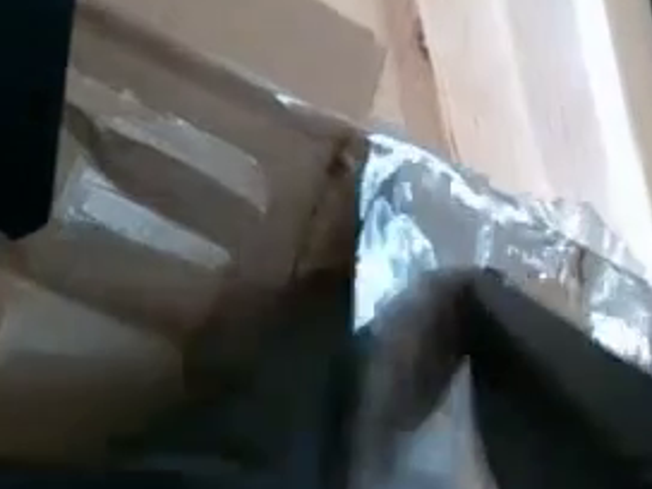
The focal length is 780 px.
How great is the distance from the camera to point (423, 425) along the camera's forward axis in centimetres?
10.1

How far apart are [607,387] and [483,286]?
2.9cm

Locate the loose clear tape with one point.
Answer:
(461, 250)

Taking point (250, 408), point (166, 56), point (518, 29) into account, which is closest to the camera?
point (250, 408)

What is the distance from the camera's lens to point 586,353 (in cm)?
7.8

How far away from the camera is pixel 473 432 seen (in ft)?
0.341

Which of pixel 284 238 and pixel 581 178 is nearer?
pixel 284 238

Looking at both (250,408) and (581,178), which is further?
(581,178)

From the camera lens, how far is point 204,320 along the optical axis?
9.5cm

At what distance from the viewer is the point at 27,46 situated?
0.210 feet

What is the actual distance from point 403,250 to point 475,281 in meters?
0.010

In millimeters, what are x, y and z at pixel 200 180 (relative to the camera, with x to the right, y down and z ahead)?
(-15, -8, 93)

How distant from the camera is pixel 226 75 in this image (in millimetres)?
97

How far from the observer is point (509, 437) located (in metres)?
0.088

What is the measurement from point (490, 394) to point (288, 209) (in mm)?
33

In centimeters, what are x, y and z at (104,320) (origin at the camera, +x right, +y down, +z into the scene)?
(-2.5, 0.8, 9.0)

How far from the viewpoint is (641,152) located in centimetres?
34.2

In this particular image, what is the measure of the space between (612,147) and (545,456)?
0.280 meters
